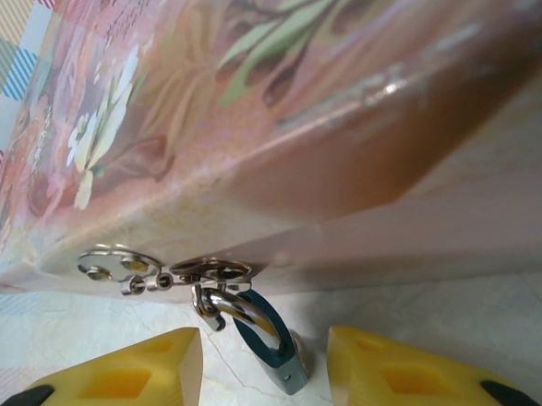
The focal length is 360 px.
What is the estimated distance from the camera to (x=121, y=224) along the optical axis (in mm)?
60

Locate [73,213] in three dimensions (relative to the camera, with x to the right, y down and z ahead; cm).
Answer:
(-4.0, 0.2, 7.2)

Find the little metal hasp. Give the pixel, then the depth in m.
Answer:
(165, 268), 0.085 m

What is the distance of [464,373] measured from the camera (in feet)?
0.22

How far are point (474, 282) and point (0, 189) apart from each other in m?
0.17

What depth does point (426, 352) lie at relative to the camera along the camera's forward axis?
0.243ft

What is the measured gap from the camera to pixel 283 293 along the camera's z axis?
0.13 metres

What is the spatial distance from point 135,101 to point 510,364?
0.10m

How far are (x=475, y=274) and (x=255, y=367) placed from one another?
0.09 m

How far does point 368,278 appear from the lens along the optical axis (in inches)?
3.88

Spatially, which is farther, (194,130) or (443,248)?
(443,248)

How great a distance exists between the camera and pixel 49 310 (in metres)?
0.33

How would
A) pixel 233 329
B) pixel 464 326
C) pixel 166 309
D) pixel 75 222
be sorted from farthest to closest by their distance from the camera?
pixel 166 309, pixel 233 329, pixel 464 326, pixel 75 222

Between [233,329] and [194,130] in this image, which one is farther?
[233,329]

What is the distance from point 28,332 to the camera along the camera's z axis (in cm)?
36.3

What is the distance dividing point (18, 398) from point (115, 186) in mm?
40

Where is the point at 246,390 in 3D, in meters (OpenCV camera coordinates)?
(-0.009, 0.072, 0.136)

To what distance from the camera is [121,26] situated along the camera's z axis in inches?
3.29

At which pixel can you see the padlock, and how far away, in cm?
(265,340), 9.5 cm
